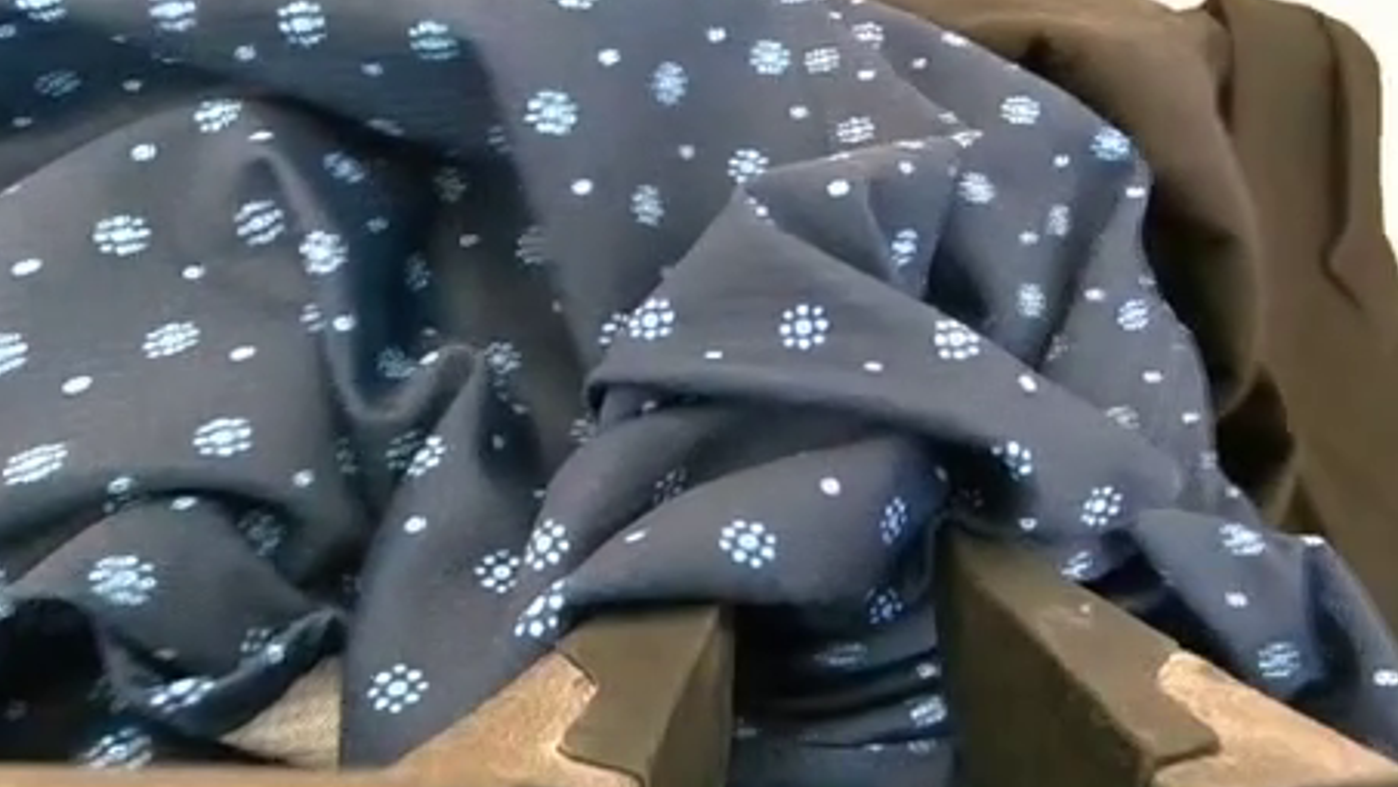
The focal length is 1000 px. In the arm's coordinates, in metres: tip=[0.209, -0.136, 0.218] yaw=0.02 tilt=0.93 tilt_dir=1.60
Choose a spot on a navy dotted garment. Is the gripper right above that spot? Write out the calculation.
Navy dotted garment: at (828, 581)
Spot straight below the gripper: (824, 570)
Error right in the picture ~ -0.001 m
Error up in the picture ~ -0.008 m
Picture right, in the arm's axes = (cos(yaw), sin(yaw)) = (cos(0.02), sin(0.02)) = (1.000, 0.020)
Picture up, in the arm's axes = (-sin(yaw), cos(yaw)) = (-0.020, 1.000)
Move = error right * picture right + error up * picture up = -0.001 * (1.000, 0.020) + (-0.008) * (-0.020, 1.000) = (-0.001, -0.008) m
Target = tip + move = (0.209, -0.136) + (-0.001, -0.008) = (0.208, -0.144) m
Distance to move = sqrt((-0.001)**2 + (-0.008)**2) = 0.008 m
Lined up (within 0.02 m)? 0.008 < 0.02, so yes
